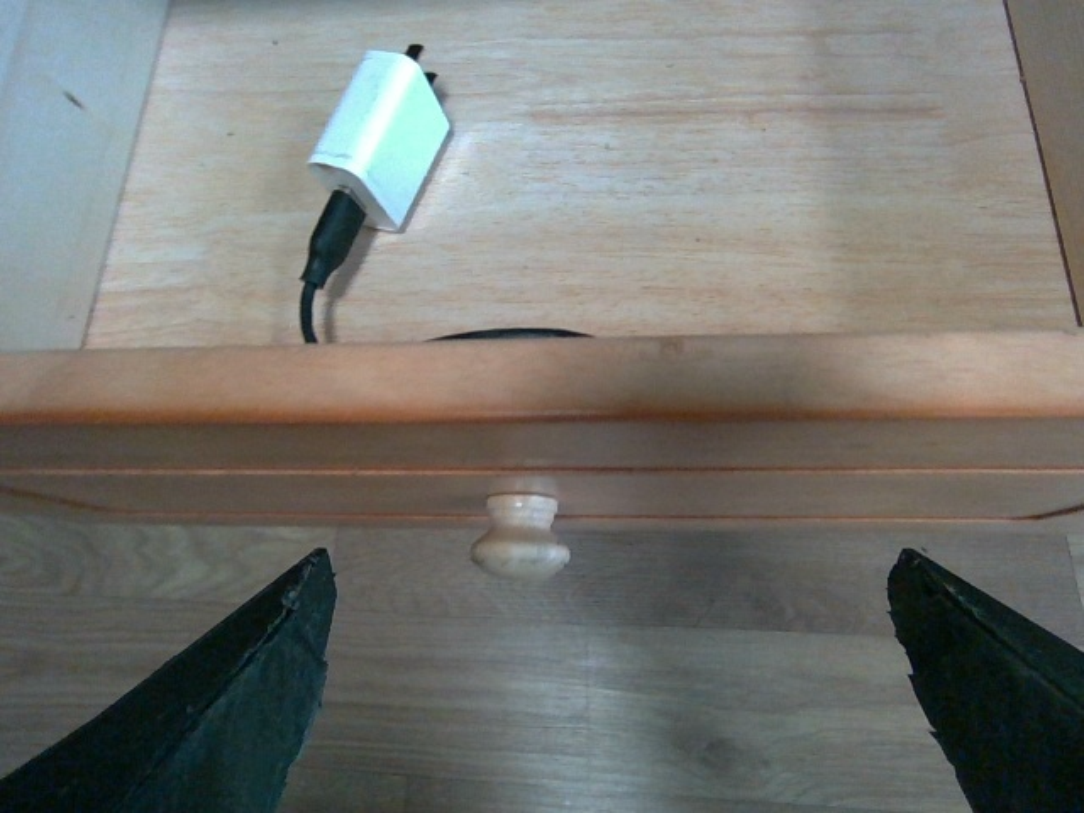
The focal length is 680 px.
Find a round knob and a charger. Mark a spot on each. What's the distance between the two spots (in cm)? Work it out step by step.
Round knob: at (520, 534), depth ≈ 16.0 cm
Charger: at (381, 138), depth ≈ 21.3 cm
Offset in the image plane ≈ 12.5 cm
Depth offset = 21.3 - 16.0 = 5.3 cm
Total distance = sqrt(offset in the image plane^2 + depth offset^2) = sqrt(12.5^2 + 5.3^2) = 13.6 cm
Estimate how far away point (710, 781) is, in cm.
43.7
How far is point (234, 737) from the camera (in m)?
0.07
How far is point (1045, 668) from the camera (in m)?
0.07
